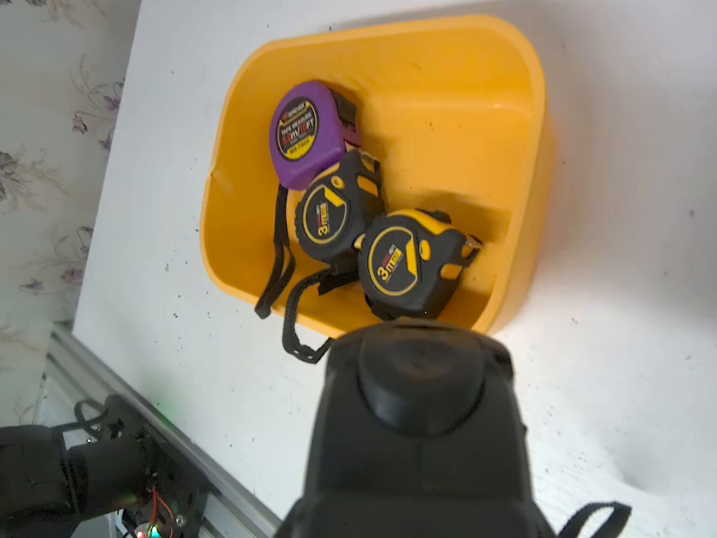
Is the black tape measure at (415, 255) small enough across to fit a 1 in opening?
no
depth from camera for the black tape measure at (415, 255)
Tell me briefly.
Depth: 9.8 in.
